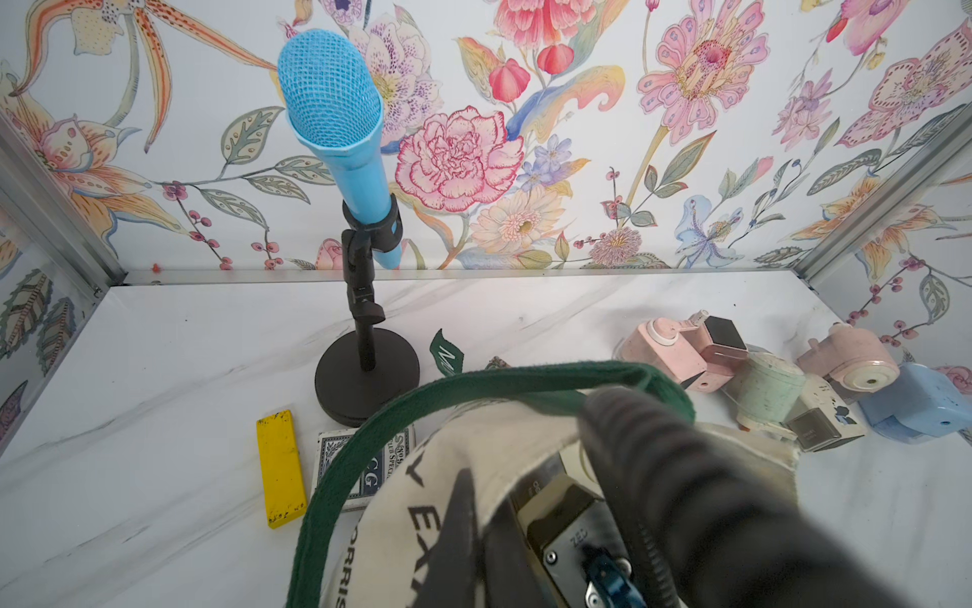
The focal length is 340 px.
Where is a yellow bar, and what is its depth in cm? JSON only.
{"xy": [279, 465], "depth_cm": 30.7}
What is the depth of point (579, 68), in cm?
36.7
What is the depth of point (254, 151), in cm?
37.2
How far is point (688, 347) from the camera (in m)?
0.402
